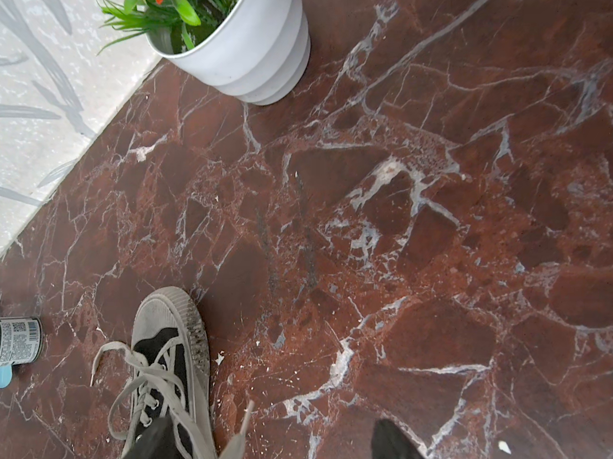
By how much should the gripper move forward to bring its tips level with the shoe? Around 7.1 inches to go.
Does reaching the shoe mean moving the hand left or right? My answer: left.
